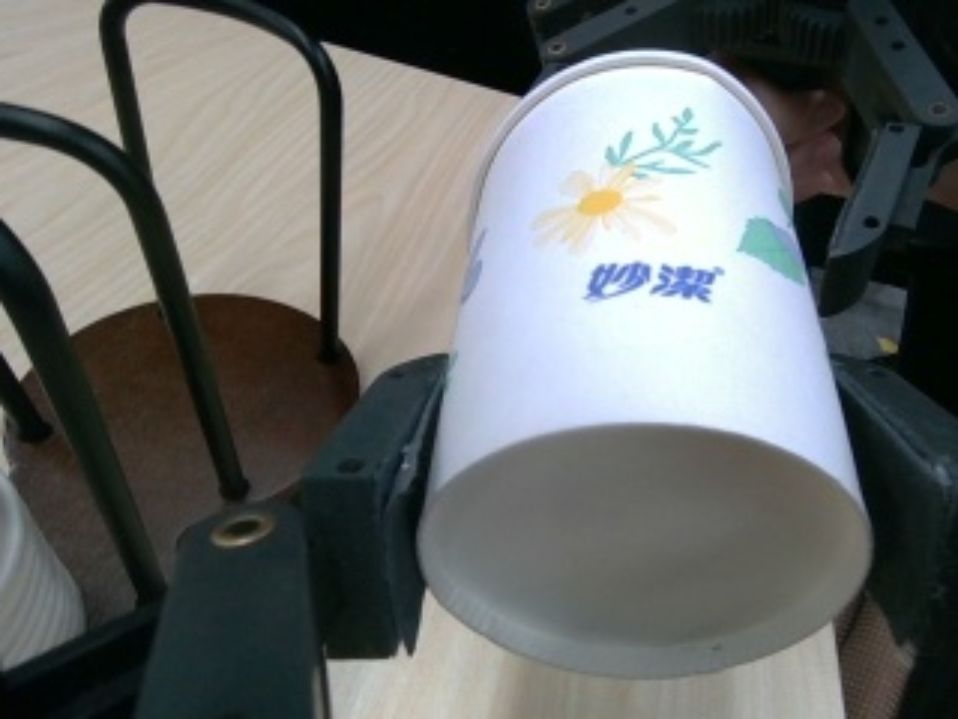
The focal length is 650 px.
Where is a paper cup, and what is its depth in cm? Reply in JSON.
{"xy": [639, 372], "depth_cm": 6.1}
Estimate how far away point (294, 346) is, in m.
0.25
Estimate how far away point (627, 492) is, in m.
0.06
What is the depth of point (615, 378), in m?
0.06
